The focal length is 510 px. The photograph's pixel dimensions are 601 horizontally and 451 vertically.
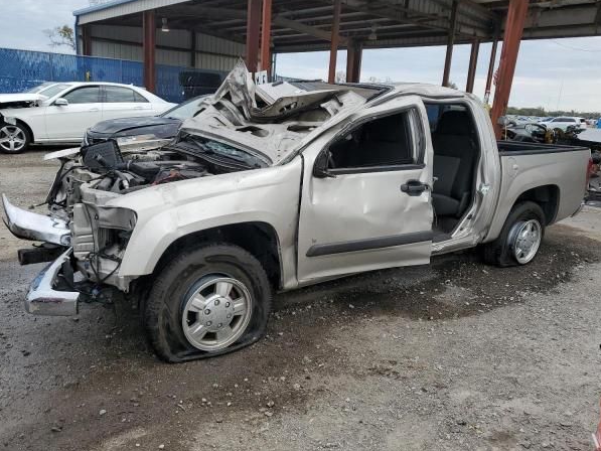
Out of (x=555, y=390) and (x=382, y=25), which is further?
(x=382, y=25)

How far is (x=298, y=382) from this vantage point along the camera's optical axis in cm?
302

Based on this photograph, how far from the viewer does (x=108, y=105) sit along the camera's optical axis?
11376 millimetres

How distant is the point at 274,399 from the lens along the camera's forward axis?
2849 mm

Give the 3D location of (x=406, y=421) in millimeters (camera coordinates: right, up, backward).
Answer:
(562, -1041, -2706)

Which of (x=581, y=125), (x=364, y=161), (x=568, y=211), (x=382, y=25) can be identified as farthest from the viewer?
(x=581, y=125)

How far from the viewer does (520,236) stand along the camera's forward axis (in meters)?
5.15

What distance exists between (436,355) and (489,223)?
1.75m

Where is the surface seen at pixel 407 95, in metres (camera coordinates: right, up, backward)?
(0.81, 0.99, -3.89)

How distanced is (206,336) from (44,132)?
31.4 feet

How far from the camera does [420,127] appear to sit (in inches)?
153

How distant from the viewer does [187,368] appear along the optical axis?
10.1ft

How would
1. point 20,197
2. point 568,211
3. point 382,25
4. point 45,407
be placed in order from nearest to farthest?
1. point 45,407
2. point 568,211
3. point 20,197
4. point 382,25

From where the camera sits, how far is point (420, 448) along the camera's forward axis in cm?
250

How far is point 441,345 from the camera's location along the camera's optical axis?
11.7ft

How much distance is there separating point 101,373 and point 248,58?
10.9 metres

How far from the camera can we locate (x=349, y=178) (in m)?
3.48

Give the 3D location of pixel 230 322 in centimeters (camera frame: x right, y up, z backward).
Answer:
(-44, -61, -319)

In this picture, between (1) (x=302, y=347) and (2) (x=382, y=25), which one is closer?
(1) (x=302, y=347)

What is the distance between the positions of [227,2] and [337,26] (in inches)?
223

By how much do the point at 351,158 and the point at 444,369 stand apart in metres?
1.99

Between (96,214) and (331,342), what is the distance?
174 cm
